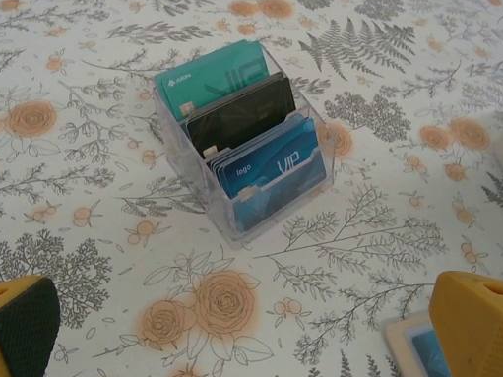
> What is the forward (approach-axis) distance from the jaw tips to the teal credit card at 196,84, in cm?
21.1
> Along the direction of approach, how far does the thin credit card at 233,119 lie ahead of the tips, in cm?
19.5
> aim check on the thin credit card at 233,119, tolerance 5 centimeters
(yes/no)
yes
> Find the left/right offset of the teal credit card at 196,84 relative to the tips of the gripper. [cm] Use signs: + is right.
-3.3
